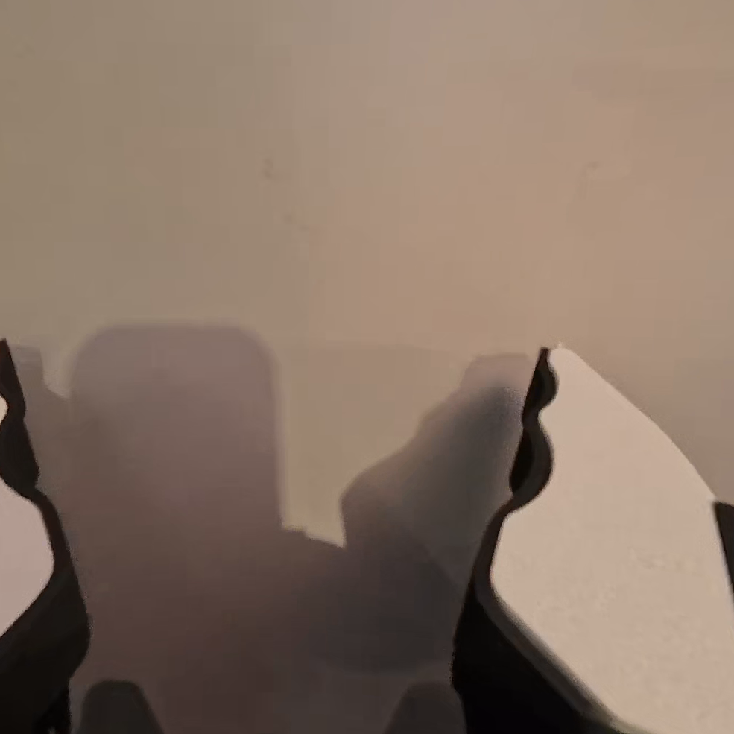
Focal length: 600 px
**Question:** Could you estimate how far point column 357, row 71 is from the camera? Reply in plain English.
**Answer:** Looks like 16.9cm.

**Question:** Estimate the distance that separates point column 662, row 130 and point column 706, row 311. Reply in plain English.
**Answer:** The distance is about 5.2cm.

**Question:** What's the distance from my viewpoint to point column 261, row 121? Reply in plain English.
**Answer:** Close to 16.0cm.

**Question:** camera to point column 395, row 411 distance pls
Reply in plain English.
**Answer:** I'd say 14.8cm.

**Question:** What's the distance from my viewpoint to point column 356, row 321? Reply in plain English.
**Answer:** I'd estimate 15.2cm.

